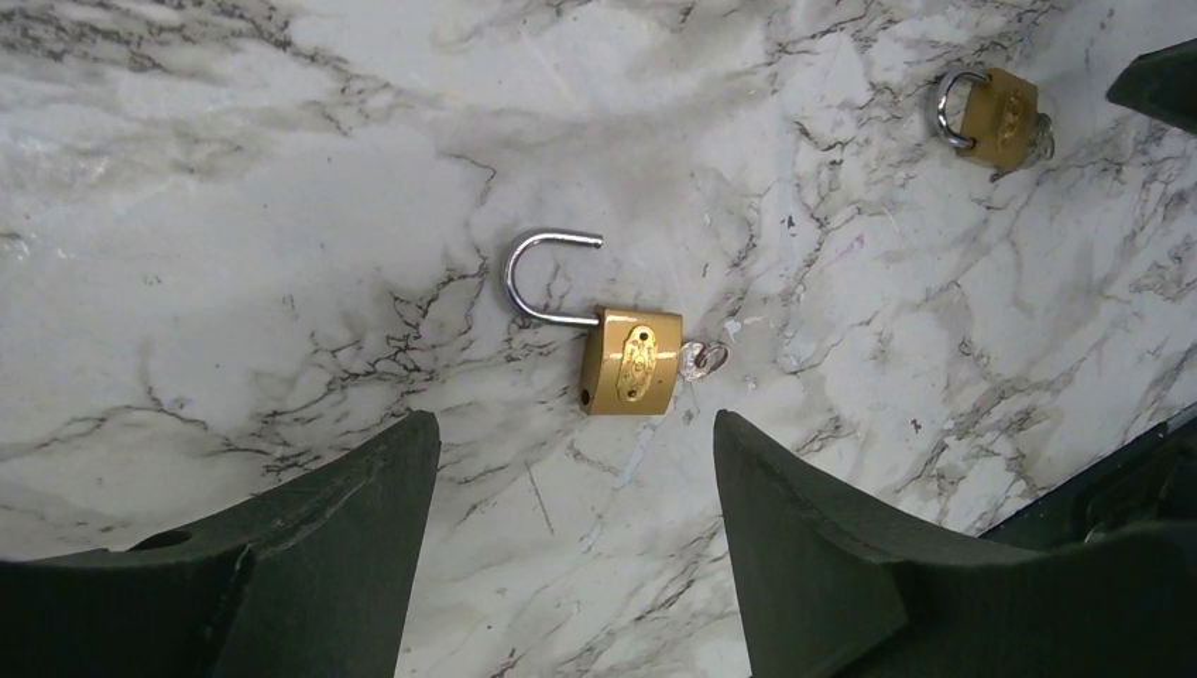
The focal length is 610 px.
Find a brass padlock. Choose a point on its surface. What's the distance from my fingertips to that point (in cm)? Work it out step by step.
Where the fingertips would meet: at (574, 423), depth ≈ 14.9 cm
Brass padlock: at (1004, 140), depth ≈ 26.3 cm
Forward = object depth − fingertip depth = 26.3 − 14.9 = 11.4 cm
Right of the fingertips ≈ 18.1 cm
Down from the fingertips ≈ -10.8 cm
Straight-line distance = √(forward² + right² + down²) = √(11.4² + 18.1² + (-10.8)²) = 24.0 cm
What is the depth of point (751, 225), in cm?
22.9
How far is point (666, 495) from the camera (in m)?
0.242
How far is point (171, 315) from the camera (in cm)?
15.6
